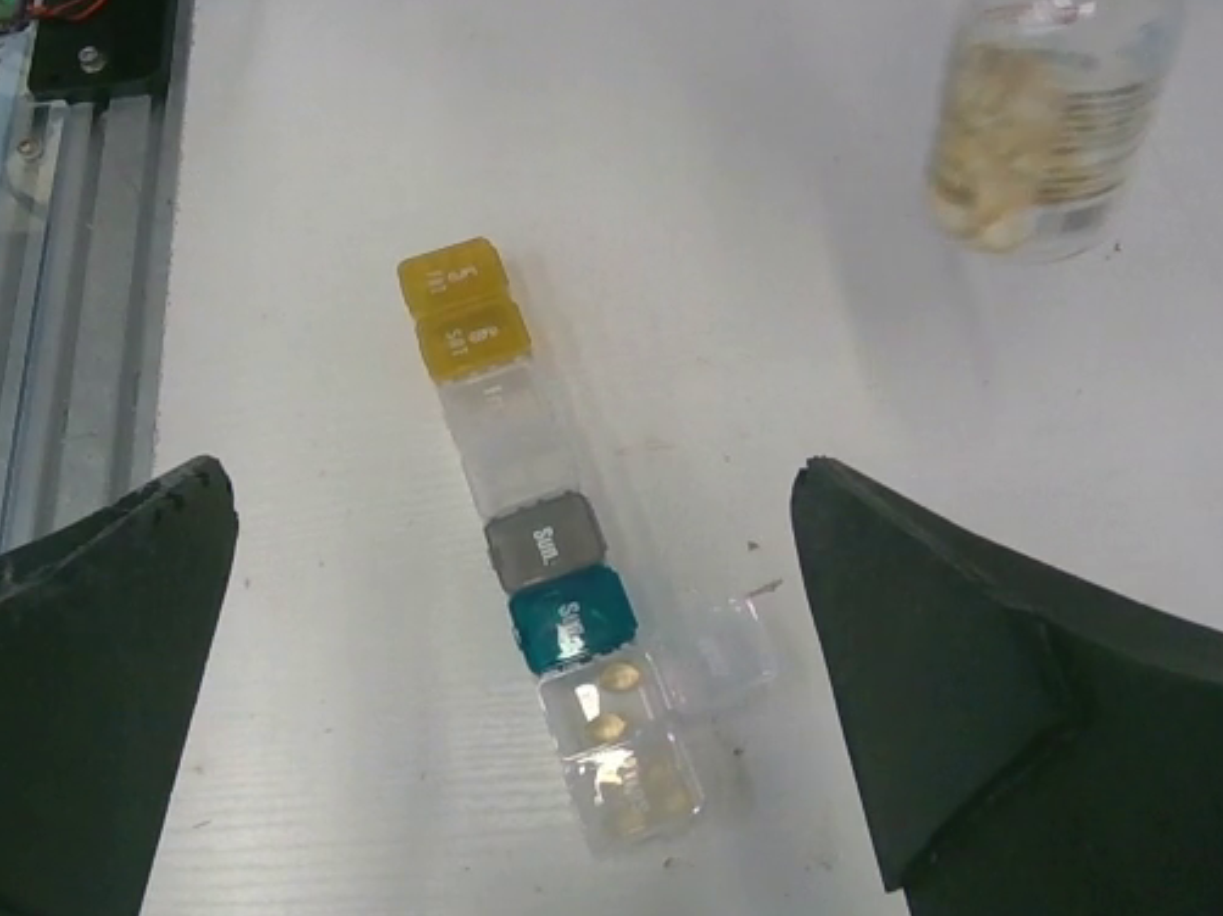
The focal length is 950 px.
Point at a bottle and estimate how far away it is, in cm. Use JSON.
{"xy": [1060, 57], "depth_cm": 22.8}
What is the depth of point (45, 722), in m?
0.090
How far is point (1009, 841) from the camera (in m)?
0.085
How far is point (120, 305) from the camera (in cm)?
42.3
